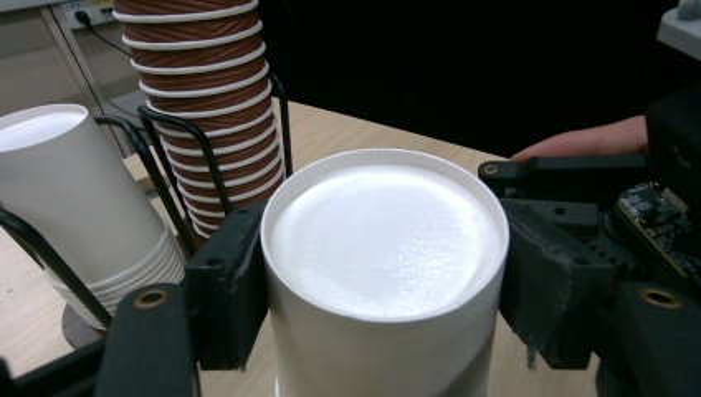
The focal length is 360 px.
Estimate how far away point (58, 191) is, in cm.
18.2
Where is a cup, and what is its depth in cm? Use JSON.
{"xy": [386, 227], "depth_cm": 8.6}
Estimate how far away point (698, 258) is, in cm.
9.1
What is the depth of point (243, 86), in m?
0.236
